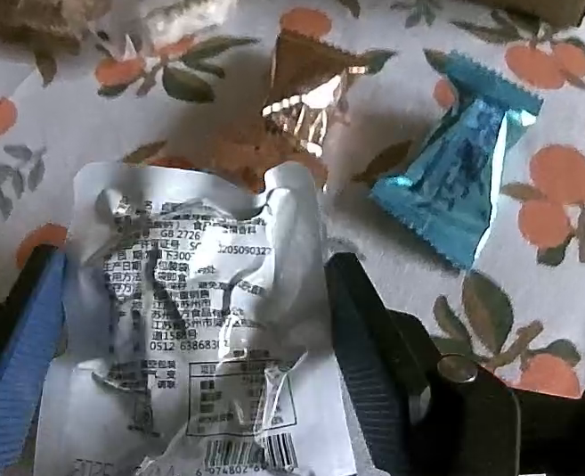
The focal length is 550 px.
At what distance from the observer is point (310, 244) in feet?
0.40

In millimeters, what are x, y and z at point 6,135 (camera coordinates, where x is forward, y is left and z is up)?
(175, 102, 34)

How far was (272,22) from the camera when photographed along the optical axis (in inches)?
8.18

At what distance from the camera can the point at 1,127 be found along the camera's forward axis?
0.581ft

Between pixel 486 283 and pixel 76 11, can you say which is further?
pixel 76 11

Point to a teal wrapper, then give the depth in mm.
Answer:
[461,159], 160 mm

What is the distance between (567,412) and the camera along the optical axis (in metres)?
0.08

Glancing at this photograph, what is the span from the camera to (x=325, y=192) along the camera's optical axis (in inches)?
6.61

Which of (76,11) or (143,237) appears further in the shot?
(76,11)

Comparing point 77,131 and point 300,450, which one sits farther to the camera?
point 77,131

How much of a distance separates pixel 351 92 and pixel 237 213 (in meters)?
0.09

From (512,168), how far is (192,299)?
0.12 meters

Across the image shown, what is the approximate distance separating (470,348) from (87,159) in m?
0.13

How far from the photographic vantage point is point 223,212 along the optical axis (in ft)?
0.39

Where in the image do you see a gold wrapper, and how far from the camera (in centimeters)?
[306,96], 16.8 centimeters

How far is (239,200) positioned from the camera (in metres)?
0.12

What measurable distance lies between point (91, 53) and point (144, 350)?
143mm

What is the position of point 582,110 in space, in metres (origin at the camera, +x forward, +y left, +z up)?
(0.187, -0.114, 0.042)

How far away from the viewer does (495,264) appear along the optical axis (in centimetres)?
15.6
